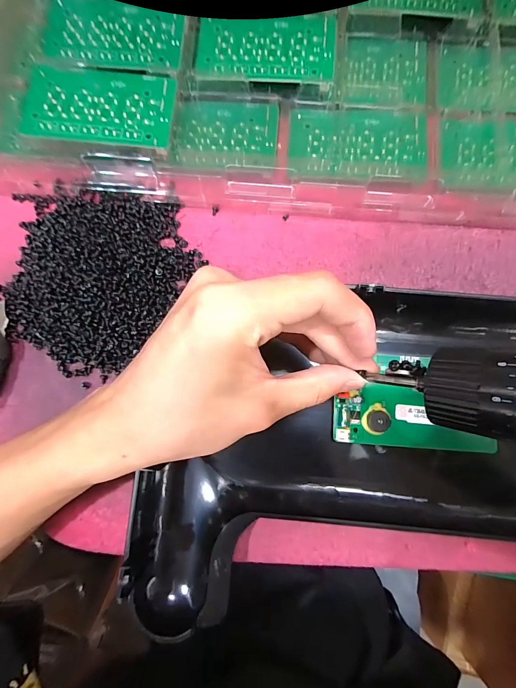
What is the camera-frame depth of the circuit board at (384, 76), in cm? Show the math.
Edges: (344, 71), (426, 71)
Physical size parallel to the image plane: about 6.6 cm
Apparent size = 426 - 344 = 82 px
Focal length: about 330 px
Distance = focal length * physical size / apparent size = 330 * 6.6 / 82 = 26.6 cm
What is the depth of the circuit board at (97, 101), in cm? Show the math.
Edges: (22, 100), (173, 114)
Physical size parallel to the image plane: about 11.1 cm
Apparent size = sqrt((173 - 22)^2 + (114 - 100)^2) = 152 px
Distance = focal length * physical size / apparent size = 330 * 11.1 / 152 = 24.1 cm
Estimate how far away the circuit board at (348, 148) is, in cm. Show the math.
Edges: (288, 143), (427, 146)
Physical size parallel to the image plane: about 10.8 cm
Apparent size = sqrt((427 - 288)^2 + (146 - 143)^2) = 139 px
Distance = focal length * physical size / apparent size = 330 * 10.8 / 139 = 25.6 cm
